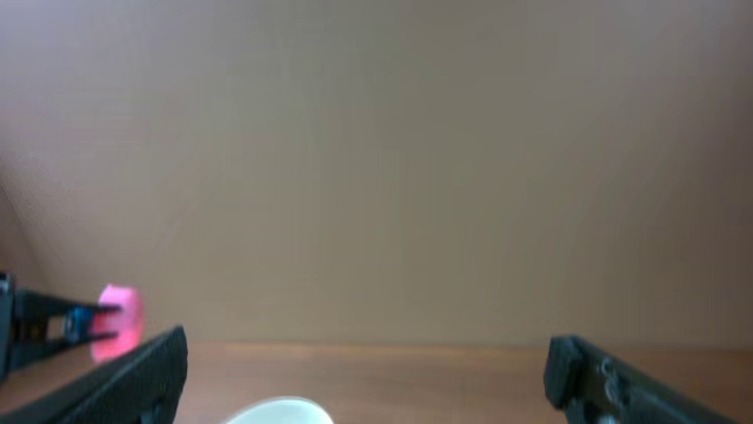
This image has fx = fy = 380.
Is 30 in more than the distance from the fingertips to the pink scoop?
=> Yes.
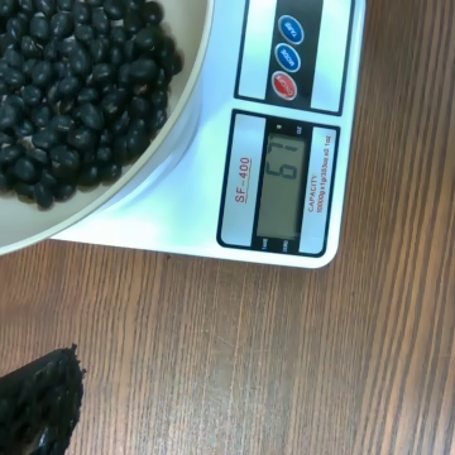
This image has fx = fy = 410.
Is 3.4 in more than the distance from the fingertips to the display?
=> No.
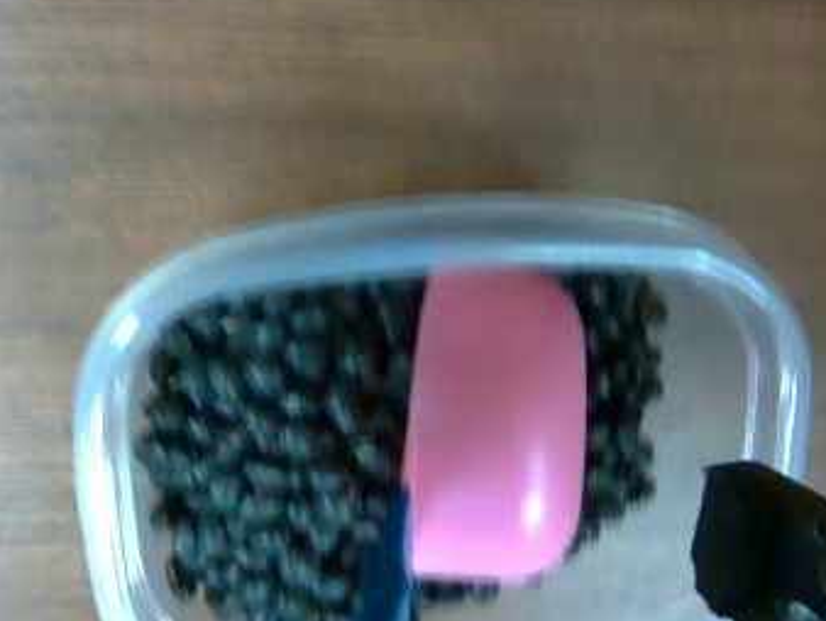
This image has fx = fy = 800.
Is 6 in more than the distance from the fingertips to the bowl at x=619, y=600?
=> No.
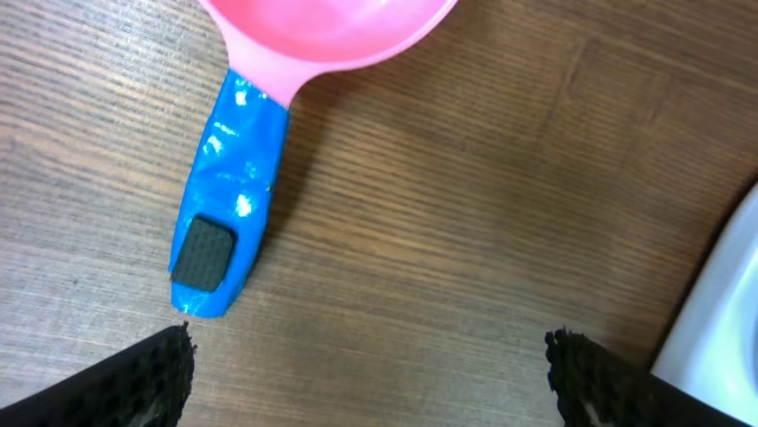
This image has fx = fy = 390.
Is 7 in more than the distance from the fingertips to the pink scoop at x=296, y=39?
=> Yes.
